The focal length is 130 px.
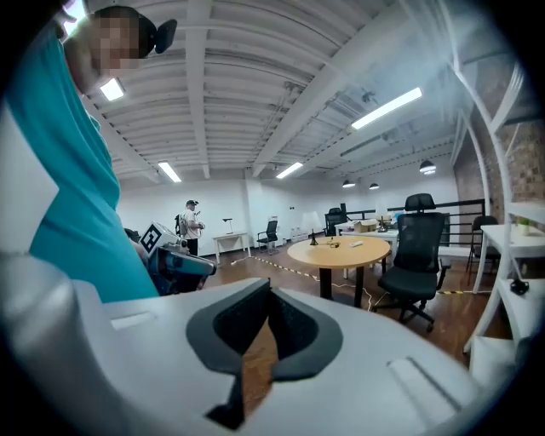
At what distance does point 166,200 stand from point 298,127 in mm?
4340

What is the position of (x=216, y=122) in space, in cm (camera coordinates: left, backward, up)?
(107.6, -209.6, 184.4)

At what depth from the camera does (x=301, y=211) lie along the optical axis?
4.678 metres

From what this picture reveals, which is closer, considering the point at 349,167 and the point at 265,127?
the point at 265,127

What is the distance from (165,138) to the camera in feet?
6.684

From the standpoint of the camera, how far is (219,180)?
4.094m

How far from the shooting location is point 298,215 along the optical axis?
4.632 metres

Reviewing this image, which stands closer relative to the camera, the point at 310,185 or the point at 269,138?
the point at 269,138

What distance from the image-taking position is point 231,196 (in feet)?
13.708

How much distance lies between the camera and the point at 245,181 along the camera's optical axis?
4.325 meters

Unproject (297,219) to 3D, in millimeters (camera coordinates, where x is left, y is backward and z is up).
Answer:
(-969, -4610, -149)

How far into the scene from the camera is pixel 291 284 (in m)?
1.824

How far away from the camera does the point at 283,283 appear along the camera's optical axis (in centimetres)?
192.4

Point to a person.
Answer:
(192, 223)

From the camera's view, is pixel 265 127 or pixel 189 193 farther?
pixel 189 193

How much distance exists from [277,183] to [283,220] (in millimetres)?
1345

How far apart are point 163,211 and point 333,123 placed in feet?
17.727

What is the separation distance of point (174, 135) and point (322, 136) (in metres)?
3.520
